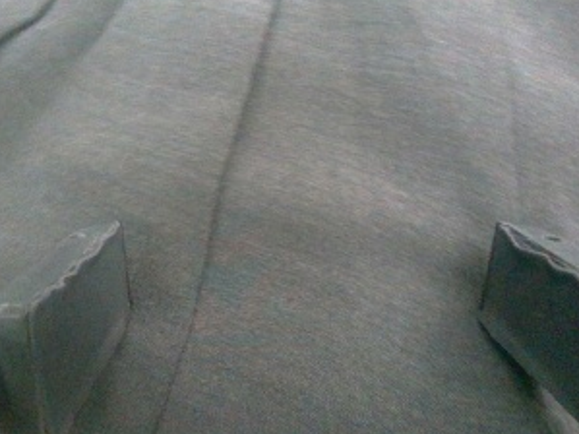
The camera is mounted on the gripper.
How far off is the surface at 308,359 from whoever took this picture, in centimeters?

9.6 cm

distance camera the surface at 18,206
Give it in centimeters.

11.4 cm

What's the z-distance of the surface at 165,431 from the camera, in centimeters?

8.8 cm

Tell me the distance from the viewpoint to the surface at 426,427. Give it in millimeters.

90 mm

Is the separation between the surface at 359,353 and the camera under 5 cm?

no

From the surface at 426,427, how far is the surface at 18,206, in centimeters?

11.8 cm

